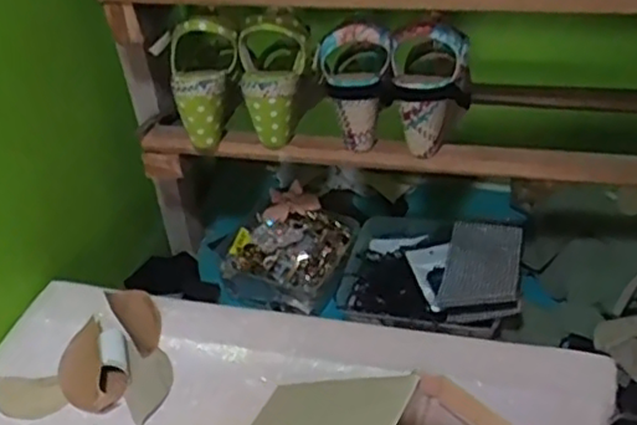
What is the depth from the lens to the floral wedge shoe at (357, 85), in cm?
78.1
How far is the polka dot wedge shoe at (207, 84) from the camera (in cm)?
81.6
